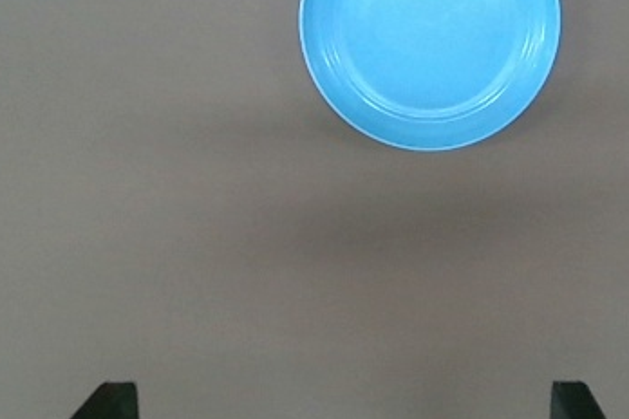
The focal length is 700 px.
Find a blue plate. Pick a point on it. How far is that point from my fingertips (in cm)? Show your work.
Where the fingertips would meet: pixel (346, 397), depth ~ 16.4 cm
Blue plate: pixel (431, 20), depth ~ 54.7 cm
Ahead = object depth - fingertip depth = 54.7 - 16.4 = 38.3 cm
Right of the fingertips ~ 4.2 cm
Down from the fingertips ~ -14.9 cm
Total distance = sqrt(ahead**2 + right**2 + down**2) = sqrt(38.3**2 + 4.2**2 + (-14.9)**2) = 41.3 cm
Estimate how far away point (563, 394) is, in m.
0.143
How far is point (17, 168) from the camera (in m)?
0.598
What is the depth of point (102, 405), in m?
0.136
